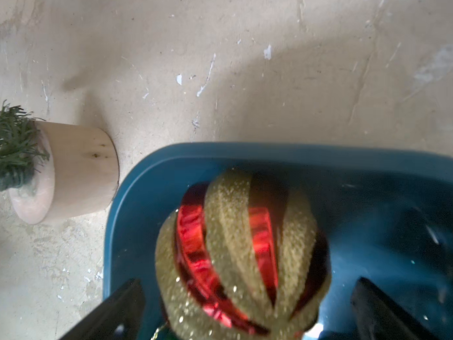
**If the gripper wants to line up with the blue tray at pixel <307, 161>, which way should it move laterally?
[1] left
[2] right**
2

**In reach or out of reach: with a 6 centimeters straight-line reach from the fingertips, is the red-and-gold striped ornament at pixel <243, 259> within reach?
[1] No
[2] Yes**
2

**Toward the blue tray at pixel <307, 161>, does the red-and-gold striped ornament at pixel <243, 259> need to move up or down in the image?
[1] down
[2] up**
2

